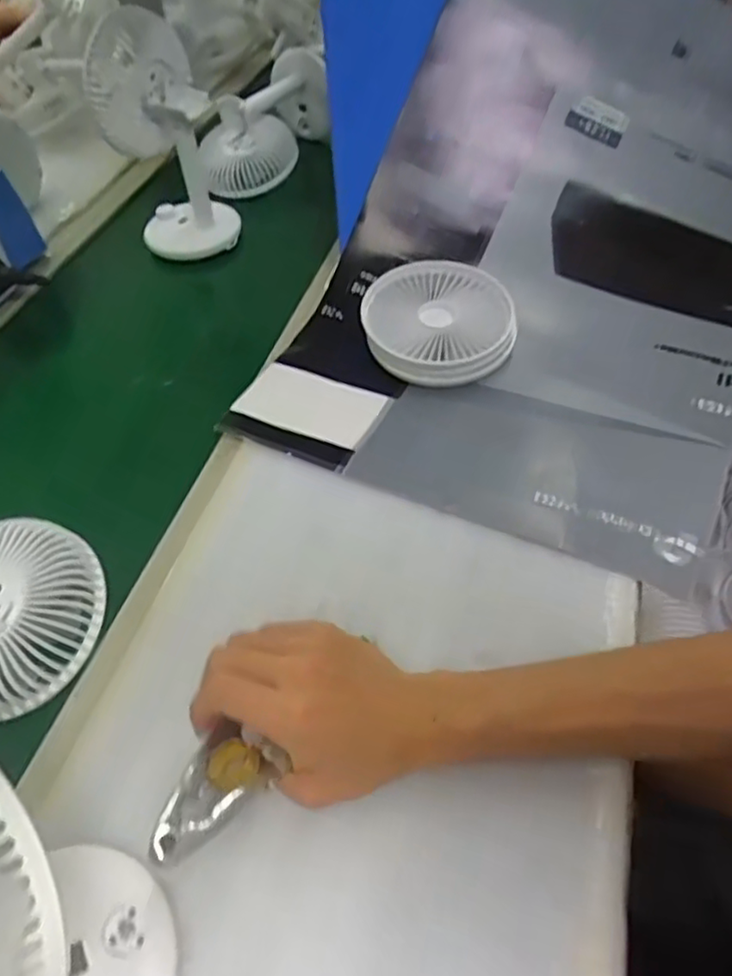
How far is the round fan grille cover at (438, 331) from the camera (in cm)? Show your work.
Edges: (360, 322), (517, 322)
Physical span ≈ 14.0 cm
Apparent span = 517 − 360 = 157 px
Focal length ≈ 680 px
Distance from the camera = focal length × physical span ÷ apparent span = 680 × 14.0 ÷ 157 = 60.6 cm
